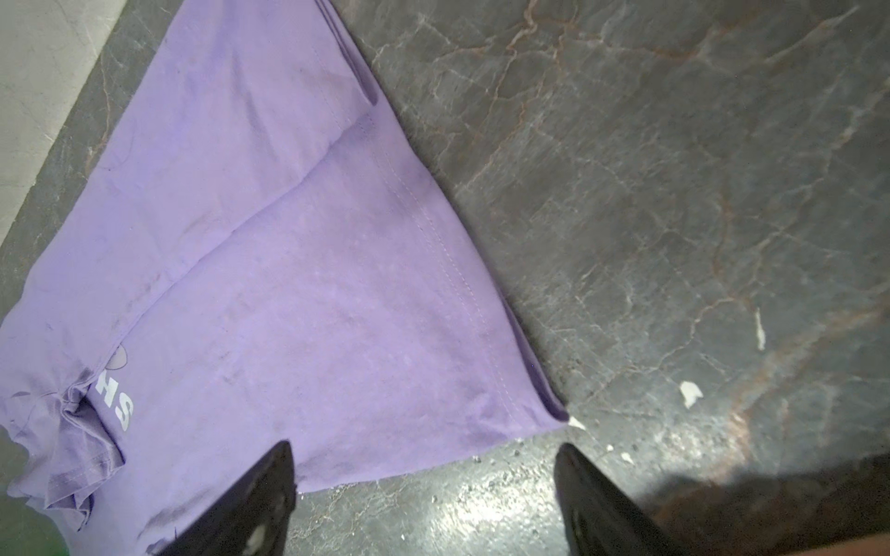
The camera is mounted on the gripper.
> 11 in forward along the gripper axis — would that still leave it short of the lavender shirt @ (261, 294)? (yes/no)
no
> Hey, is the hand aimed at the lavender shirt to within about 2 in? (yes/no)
no
